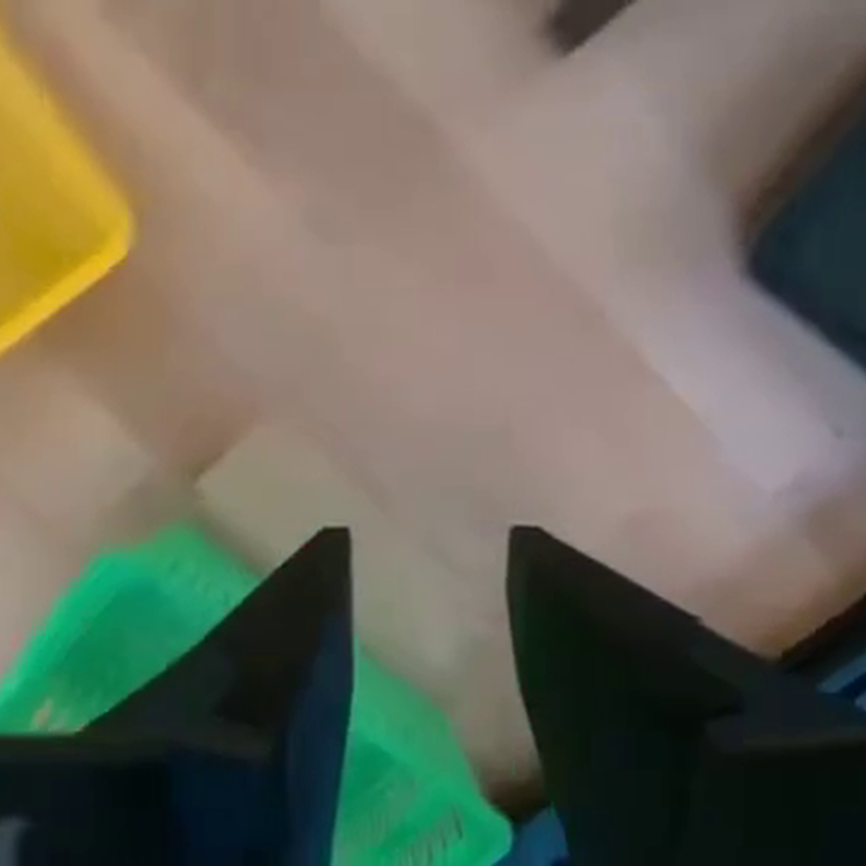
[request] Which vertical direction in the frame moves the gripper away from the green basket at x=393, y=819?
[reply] up
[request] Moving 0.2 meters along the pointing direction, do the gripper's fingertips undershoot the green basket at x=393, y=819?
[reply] no
